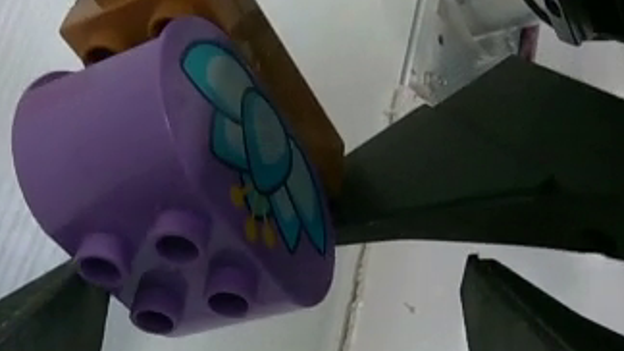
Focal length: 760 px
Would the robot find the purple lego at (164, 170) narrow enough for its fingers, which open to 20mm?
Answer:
no
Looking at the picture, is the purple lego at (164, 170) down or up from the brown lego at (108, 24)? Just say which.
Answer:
down
